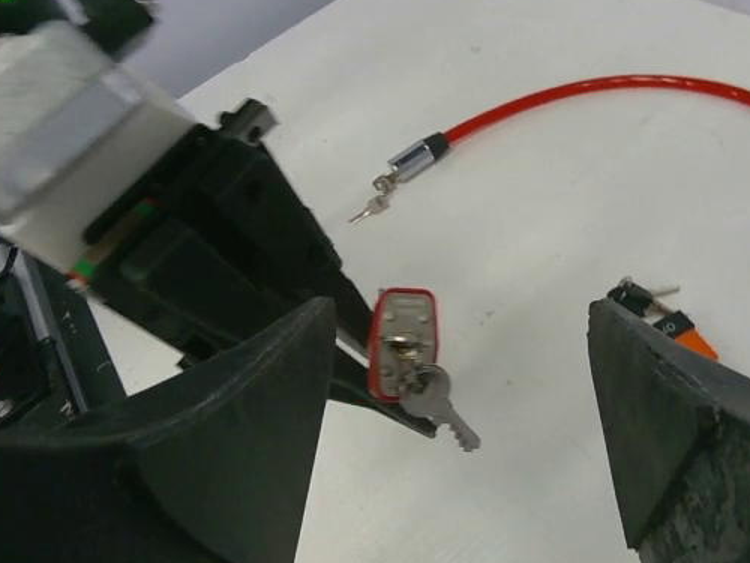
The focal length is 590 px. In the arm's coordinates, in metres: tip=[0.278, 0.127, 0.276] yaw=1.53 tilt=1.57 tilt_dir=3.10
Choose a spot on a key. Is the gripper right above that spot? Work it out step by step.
Key: at (426, 400)
Where the gripper would land: (566, 550)
Gap right in the image ≈ -0.018 m
Gap up in the image ≈ -0.007 m, after correcting for the viewing angle (in raw pixels, the point is above the landing spot)
Image right, in the arm's axes = (cos(yaw), sin(yaw)) = (cos(1.53), sin(1.53)) = (0.041, 0.999)
Image up, in the arm's axes = (-sin(yaw), cos(yaw)) = (-0.999, 0.041)
Move = gap right × image right + gap up × image up = -0.018 × (0.041, 0.999) + (-0.007) × (-0.999, 0.041) = (0.006, -0.018) m
Goal = tip + move = (0.278, 0.127) + (0.006, -0.018) = (0.284, 0.109) m
Length of the move = √(0.006² + (-0.018)²) = 0.019 m
Lined up (within 0.02 m)? 0.019 < 0.02, so yes
